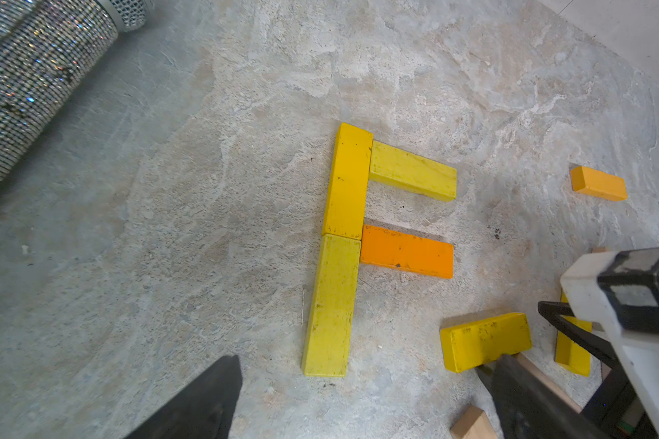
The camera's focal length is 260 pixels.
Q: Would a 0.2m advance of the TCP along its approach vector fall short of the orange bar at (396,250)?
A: No.
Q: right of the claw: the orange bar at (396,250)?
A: Yes.
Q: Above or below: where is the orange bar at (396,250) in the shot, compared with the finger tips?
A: Above.
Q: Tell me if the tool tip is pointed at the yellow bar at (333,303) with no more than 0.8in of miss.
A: No.
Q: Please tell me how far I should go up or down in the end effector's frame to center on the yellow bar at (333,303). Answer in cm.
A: 4.5cm down.
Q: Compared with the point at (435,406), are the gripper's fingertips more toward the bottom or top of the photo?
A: Top.
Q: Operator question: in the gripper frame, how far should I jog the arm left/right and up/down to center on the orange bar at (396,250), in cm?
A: 2.4cm right, 3.0cm down.
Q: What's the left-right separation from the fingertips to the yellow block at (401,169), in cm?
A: 3.1cm right.
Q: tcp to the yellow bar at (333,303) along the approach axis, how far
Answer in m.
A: About 0.074m.
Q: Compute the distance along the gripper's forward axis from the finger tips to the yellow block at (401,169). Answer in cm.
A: About 15.6cm.
